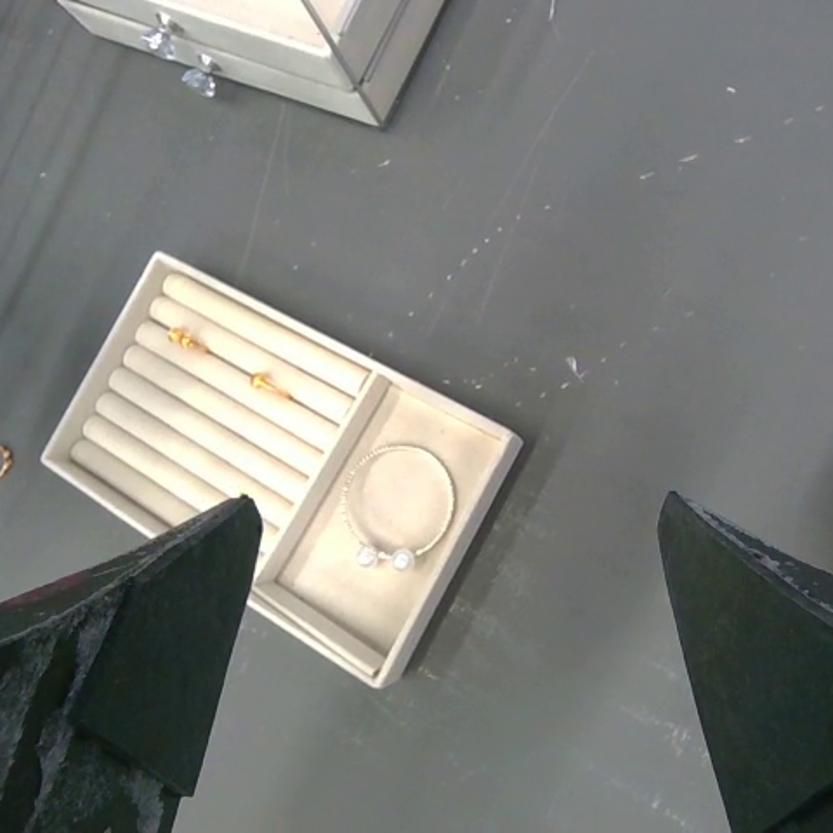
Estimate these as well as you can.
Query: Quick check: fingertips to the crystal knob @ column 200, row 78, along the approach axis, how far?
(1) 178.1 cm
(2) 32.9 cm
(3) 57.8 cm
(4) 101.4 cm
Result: (2) 32.9 cm
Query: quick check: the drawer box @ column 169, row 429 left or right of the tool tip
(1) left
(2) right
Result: (1) left
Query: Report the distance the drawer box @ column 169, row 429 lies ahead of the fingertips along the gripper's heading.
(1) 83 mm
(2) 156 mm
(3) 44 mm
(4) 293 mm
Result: (2) 156 mm
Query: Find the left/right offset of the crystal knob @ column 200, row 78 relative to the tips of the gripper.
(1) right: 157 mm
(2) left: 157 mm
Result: (2) left: 157 mm
